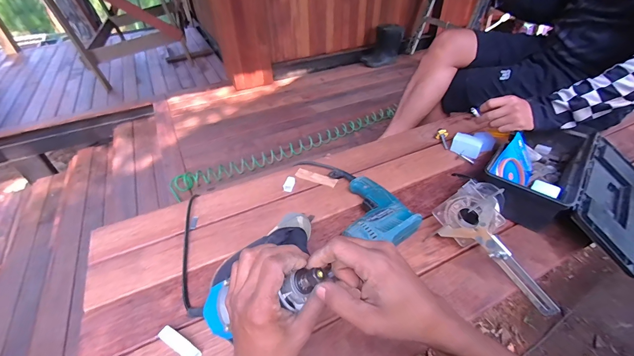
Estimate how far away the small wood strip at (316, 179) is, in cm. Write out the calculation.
Opposite edges: (296, 171), (336, 184)
True size ≈ 9.7 cm
Size in pixels = √((336 − 296)² + (184 − 171)²) = 42 px
Focal length ≈ 300 px
Distance from the camera = focal length × true size / size in pixels = 300 × 9.7 / 42 = 69.3 cm
